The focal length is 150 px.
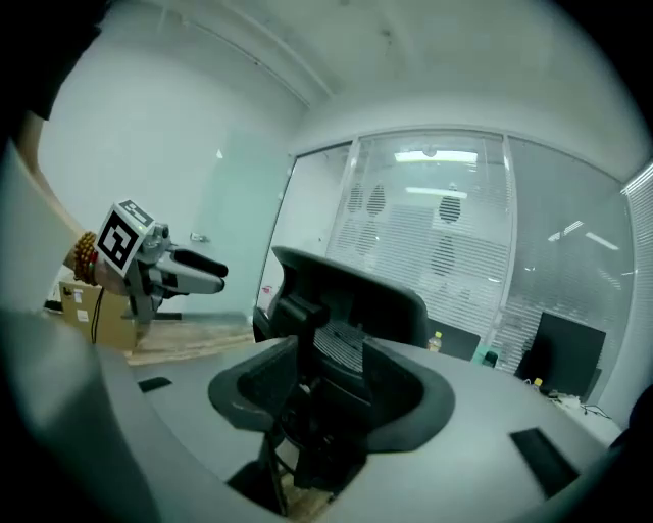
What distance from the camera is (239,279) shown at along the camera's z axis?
1.773 metres

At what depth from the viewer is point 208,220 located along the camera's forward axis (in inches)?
56.38

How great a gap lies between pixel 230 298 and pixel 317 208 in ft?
5.024

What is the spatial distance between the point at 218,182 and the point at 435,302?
225.5 centimetres

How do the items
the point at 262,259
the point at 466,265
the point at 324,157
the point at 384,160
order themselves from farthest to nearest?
the point at 262,259 → the point at 324,157 → the point at 384,160 → the point at 466,265

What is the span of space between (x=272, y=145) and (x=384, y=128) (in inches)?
55.36

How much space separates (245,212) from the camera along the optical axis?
1673 millimetres

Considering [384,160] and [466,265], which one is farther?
[384,160]

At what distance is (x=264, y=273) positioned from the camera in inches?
76.91

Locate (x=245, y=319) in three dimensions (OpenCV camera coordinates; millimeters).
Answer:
(-1122, 776, 1901)

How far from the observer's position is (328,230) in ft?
4.346

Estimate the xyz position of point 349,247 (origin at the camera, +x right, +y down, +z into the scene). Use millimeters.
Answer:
(171, -115, 1193)

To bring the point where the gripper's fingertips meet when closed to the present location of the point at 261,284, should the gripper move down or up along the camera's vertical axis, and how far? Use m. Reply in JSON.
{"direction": "down", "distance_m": 0.243}

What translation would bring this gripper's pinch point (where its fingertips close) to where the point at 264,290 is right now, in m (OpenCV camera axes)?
(-0.819, 0.318, 1.829)

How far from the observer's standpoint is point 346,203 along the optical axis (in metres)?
1.267

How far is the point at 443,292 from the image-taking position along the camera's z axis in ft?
2.509

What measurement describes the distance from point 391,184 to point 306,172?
1157 mm

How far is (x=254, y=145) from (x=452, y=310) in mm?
2499

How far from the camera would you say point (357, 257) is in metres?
1.138

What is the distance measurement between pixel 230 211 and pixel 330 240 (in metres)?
1.235

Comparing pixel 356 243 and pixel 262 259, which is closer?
pixel 356 243

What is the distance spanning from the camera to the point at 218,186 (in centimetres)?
141.8

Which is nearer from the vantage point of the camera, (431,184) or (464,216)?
(464,216)

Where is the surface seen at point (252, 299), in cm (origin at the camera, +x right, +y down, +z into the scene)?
(-100.8, 50.2, 193.1)

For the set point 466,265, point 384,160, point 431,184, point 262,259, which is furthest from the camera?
point 262,259

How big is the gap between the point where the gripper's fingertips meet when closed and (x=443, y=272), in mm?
962

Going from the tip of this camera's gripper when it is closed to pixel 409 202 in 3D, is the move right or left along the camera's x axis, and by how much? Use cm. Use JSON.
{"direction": "right", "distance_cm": 57.3}
